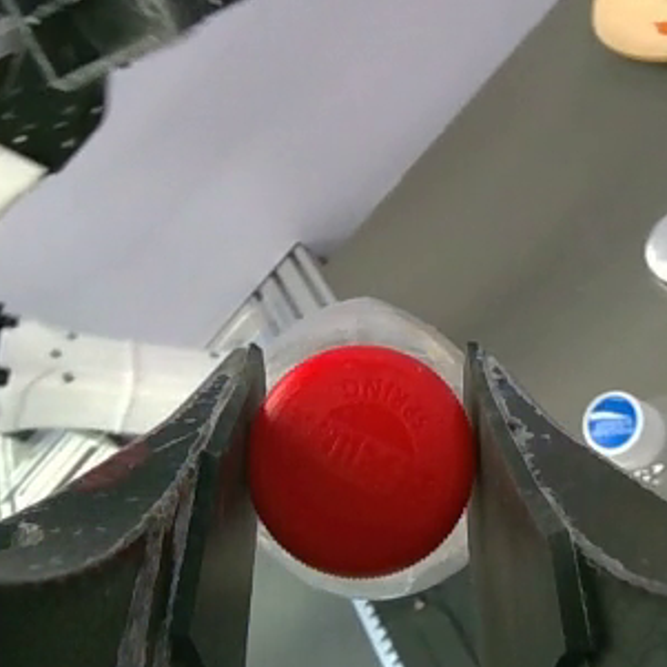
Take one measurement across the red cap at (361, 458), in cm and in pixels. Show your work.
Physical span ≈ 3.0 cm
Endpoints: (361, 346), (361, 577)
Span in pixels = 577 − 346 = 231 px
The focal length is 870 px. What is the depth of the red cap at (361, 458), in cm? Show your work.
Distance from the camera = focal length × physical span / span in pixels = 870 × 3.0 / 231 = 11.3 cm
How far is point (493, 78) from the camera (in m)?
0.89
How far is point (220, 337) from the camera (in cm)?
97.7
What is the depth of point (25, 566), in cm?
6.2
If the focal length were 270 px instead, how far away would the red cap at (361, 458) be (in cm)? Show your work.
Distance from the camera = focal length × physical span / span in pixels = 270 × 3.0 / 231 = 3.5 cm
